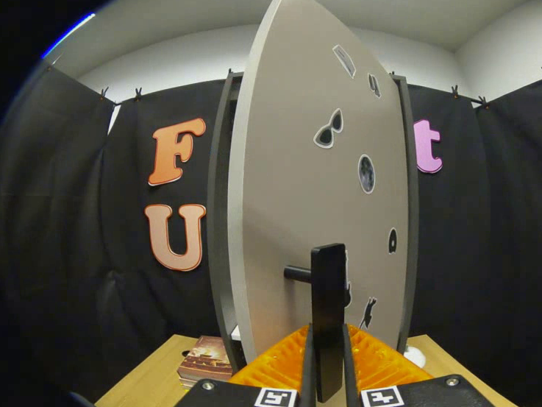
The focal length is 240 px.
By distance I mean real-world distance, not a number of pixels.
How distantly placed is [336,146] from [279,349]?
171 mm

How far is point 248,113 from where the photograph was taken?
125 millimetres

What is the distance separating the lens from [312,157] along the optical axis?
0.162 meters

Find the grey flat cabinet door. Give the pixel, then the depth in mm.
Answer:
(304, 191), 155 mm

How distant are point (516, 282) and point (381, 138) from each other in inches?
33.72

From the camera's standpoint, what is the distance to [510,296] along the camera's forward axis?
1.460ft

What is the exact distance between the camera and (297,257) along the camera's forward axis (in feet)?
0.484

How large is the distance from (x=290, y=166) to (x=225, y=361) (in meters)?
0.482

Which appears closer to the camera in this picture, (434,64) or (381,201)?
(381,201)

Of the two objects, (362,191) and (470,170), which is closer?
(362,191)

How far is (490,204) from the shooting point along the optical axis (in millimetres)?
637

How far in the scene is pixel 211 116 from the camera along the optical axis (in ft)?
3.059

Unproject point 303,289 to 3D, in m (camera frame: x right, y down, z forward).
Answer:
(0.020, 0.067, 0.150)

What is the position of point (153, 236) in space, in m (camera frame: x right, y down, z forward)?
(-0.514, 0.145, 0.905)

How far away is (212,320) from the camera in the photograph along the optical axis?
820 millimetres

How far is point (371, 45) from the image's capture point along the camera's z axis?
4.451 ft

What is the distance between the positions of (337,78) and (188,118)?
92.9 centimetres

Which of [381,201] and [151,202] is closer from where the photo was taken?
[381,201]
